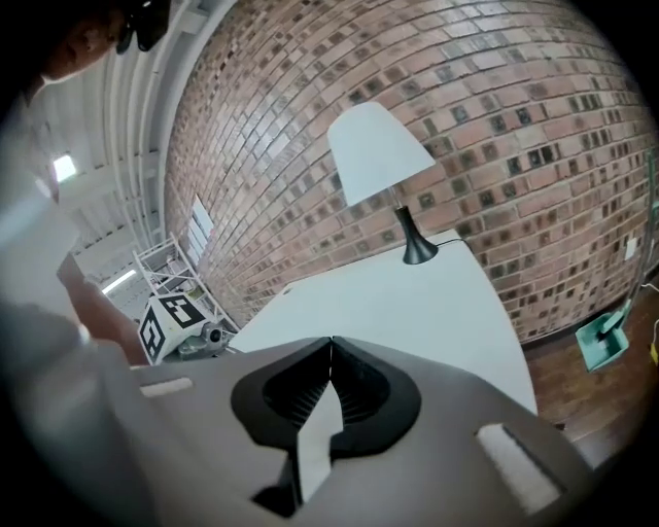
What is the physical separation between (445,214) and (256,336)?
2.349ft

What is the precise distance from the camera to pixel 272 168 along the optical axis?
544mm

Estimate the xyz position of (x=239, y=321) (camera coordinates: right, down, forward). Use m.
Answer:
(-1.254, 0.784, 1.866)

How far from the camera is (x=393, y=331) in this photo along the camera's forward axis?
226 mm

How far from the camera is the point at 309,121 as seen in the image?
0.398 metres

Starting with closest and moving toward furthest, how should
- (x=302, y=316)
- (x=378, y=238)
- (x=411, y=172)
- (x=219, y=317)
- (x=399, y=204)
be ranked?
(x=411, y=172)
(x=399, y=204)
(x=302, y=316)
(x=378, y=238)
(x=219, y=317)

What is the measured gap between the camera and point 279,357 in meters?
0.073

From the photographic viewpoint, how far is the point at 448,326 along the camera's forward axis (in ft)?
0.577

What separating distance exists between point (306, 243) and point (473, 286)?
58.9cm

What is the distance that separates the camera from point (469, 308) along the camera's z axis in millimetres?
176

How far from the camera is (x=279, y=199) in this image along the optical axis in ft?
1.987

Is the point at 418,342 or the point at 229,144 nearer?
the point at 418,342

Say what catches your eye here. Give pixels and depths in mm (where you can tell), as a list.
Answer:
- lamp (380, 154): 232 mm
- rough brick wall (516, 104)

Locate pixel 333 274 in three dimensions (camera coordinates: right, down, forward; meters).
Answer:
(0.008, 0.040, 0.610)

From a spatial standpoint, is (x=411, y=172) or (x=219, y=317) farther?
(x=219, y=317)

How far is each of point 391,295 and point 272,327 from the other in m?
0.391

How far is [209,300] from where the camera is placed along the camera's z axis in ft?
6.375

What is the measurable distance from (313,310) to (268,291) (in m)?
0.712
